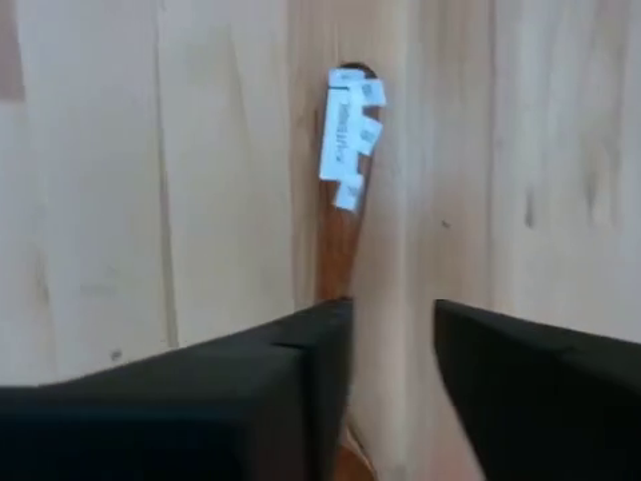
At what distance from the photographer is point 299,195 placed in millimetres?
161

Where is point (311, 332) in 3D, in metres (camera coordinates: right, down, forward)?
(-0.001, 0.015, 0.070)

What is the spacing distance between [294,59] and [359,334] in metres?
0.10

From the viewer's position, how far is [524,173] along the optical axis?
16.4 cm

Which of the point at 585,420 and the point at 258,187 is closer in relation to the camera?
the point at 585,420

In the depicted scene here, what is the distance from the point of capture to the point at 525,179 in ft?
0.54

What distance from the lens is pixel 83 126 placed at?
155mm

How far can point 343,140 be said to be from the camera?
0.15 meters

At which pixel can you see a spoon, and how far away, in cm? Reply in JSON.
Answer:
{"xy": [337, 254], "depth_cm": 16.3}

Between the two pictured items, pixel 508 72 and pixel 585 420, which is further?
pixel 508 72

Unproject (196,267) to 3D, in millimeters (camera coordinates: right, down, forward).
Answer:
(-45, 10, 163)

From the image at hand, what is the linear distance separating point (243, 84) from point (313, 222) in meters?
0.05

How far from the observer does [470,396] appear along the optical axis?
0.257ft

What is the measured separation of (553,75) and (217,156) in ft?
0.43

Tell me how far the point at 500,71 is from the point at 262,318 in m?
0.13

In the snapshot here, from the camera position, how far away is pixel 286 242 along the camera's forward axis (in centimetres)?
16.3

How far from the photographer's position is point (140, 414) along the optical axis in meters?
0.04
